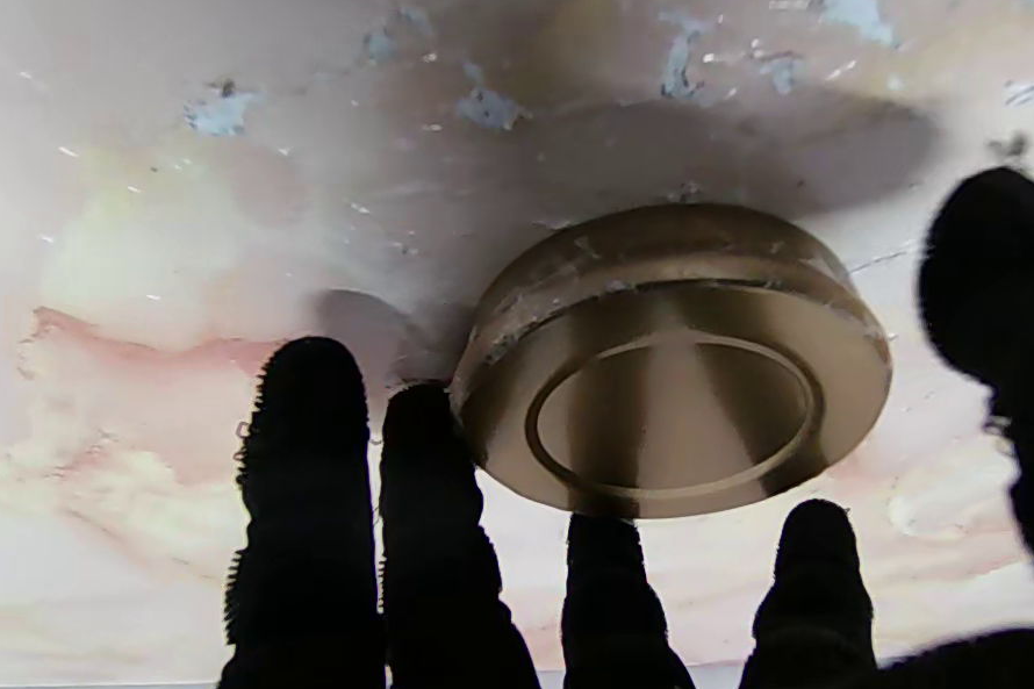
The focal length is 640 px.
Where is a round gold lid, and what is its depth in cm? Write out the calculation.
Position in the image: (670, 360)
Endpoints: (451, 408), (875, 317)
Span in the image = sqrt((875 - 451)^2 + (408 - 317)^2) = 434 px
Real span: about 7.2 cm
Distance = focal length * real span / span in the image = 640 * 7.2 / 434 = 10.6 cm
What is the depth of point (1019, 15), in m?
0.09
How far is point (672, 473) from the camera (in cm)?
13.0
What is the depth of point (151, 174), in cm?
10.0
